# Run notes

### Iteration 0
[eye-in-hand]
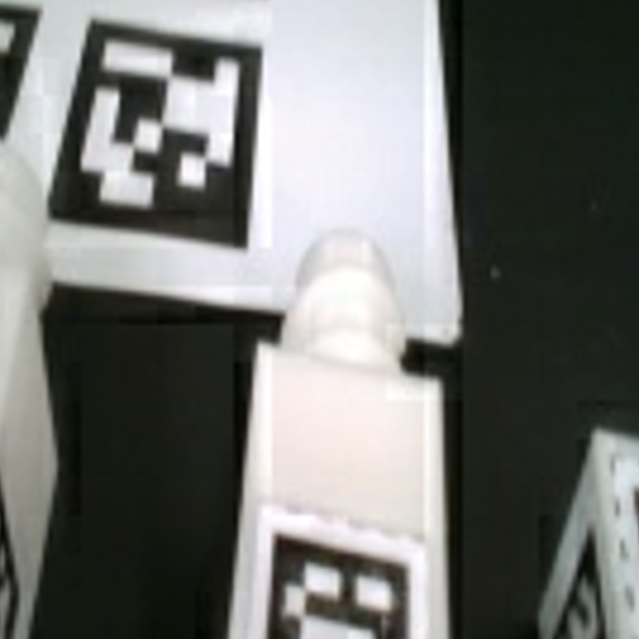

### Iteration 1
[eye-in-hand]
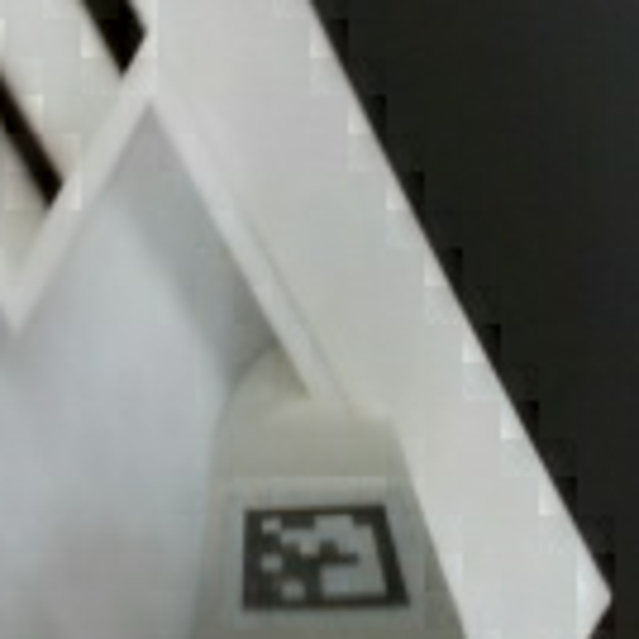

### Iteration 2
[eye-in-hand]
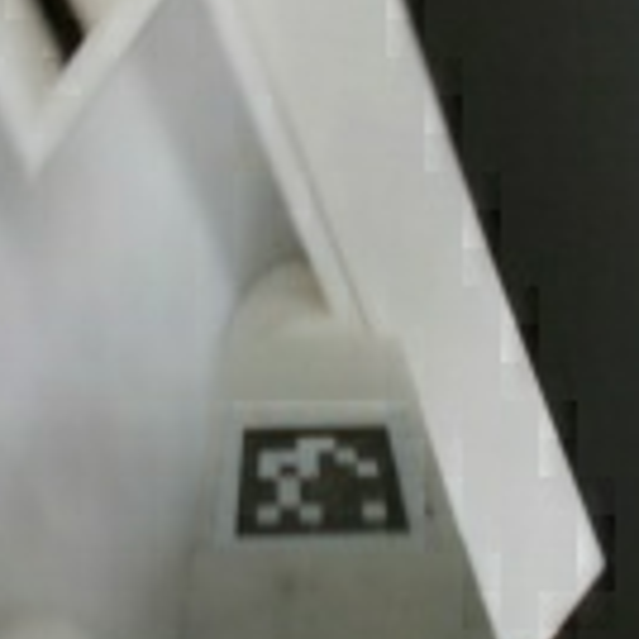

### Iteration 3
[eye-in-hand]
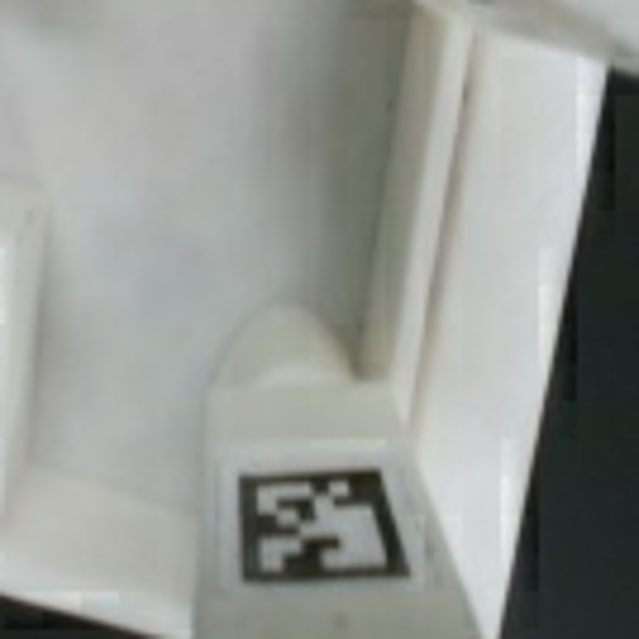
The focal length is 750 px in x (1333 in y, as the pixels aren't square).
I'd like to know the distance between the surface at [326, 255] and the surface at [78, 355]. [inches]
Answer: 2.0 inches
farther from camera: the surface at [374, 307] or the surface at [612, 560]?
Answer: the surface at [612, 560]
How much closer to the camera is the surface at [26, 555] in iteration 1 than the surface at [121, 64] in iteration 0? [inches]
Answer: 1.8 inches
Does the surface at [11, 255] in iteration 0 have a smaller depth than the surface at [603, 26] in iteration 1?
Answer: yes
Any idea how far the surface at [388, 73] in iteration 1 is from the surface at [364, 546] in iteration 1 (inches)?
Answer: 3.2 inches
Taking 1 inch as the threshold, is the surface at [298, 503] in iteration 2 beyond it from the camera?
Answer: yes
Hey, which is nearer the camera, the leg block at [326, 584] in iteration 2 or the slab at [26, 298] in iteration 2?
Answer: the leg block
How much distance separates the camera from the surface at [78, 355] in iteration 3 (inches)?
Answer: 5.8 inches
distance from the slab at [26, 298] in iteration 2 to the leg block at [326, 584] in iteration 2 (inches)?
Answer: 3.7 inches
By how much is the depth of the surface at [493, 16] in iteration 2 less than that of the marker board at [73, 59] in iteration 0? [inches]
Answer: 1.9 inches
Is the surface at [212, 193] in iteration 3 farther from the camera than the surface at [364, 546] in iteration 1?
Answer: yes
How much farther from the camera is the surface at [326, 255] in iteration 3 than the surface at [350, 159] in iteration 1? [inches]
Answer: 1.0 inches
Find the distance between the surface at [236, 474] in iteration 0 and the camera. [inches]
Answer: 5.9 inches
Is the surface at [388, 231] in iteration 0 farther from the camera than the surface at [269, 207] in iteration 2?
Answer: yes
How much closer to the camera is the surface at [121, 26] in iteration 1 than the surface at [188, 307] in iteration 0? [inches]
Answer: 0.9 inches
